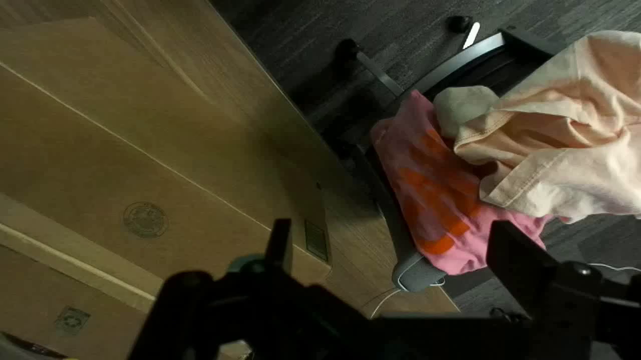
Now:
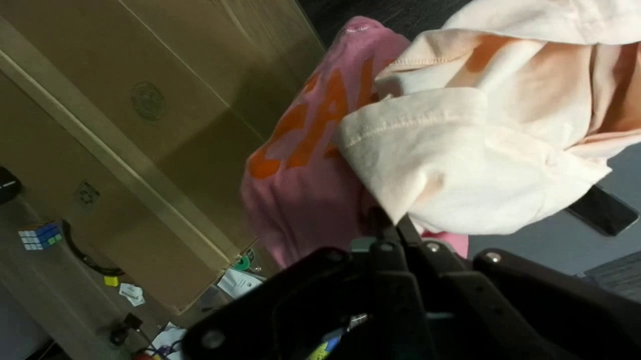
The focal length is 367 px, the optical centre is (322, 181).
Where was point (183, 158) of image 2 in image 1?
[193, 266]
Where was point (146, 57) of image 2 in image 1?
[141, 178]
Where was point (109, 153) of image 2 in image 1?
[100, 275]
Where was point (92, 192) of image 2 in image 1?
[80, 315]
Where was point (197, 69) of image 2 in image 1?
[199, 180]
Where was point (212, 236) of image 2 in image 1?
hidden
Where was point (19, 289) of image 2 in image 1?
out of view
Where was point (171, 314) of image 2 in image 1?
out of view
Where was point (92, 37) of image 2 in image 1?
[67, 165]
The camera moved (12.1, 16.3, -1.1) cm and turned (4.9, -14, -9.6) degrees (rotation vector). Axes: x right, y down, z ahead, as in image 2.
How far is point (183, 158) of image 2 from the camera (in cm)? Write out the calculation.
In image 1: (193, 266)
Lens distortion: small
Corrected for the turn = (193, 266) rotated by (-4.9, 14, 9.6) degrees = (271, 279)
Shift in y = 279 − 158 = 121 px
Pixels from centre = 279 − 181 = 98 px
Depth = (focal length × move down − pixels from centre × move ahead) / shift = (367 × 16.3 − 98 × (-1.1)) / 121 = (5982.1 − (-107.8)) / 121 = 6089.9 / 121 = 50.3 cm
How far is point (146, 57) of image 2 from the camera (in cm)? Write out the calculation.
In image 1: (141, 178)
Lens distortion: small
Corrected for the turn = (141, 178) rotated by (-4.9, 14, 9.6) degrees = (242, 188)
Shift in y = 188 − 57 = 131 px
Pixels from centre = 188 − 181 = 7 px
Depth = (focal length × move down − pixels from centre × move ahead) / shift = (367 × 16.3 − 7 × (-1.1)) / 131 = (5982.1 − (-7.7)) / 131 = 5989.8 / 131 = 45.7 cm
